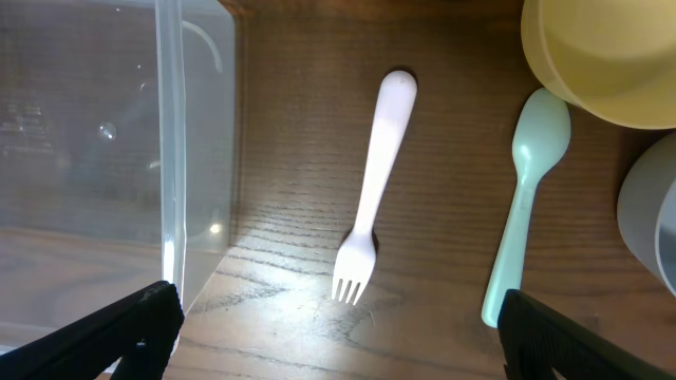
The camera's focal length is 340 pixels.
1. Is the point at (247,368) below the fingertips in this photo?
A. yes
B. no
A
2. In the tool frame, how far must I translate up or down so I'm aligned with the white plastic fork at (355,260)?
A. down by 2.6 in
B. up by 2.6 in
A
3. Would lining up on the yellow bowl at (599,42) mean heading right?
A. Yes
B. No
A
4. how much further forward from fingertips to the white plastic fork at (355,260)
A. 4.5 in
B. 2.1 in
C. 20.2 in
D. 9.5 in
A
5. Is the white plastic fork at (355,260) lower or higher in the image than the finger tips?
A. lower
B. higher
B
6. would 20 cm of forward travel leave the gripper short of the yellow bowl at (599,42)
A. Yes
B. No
B
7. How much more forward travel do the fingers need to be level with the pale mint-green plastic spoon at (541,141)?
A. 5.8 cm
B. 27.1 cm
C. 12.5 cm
C
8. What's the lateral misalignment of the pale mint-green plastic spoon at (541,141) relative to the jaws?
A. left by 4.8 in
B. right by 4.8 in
B
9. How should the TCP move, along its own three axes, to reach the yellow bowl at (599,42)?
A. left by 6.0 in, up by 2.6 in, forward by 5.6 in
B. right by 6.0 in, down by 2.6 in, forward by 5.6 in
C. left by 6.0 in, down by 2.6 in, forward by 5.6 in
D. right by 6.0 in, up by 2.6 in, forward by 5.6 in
D
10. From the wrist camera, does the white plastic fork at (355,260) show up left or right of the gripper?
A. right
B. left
A
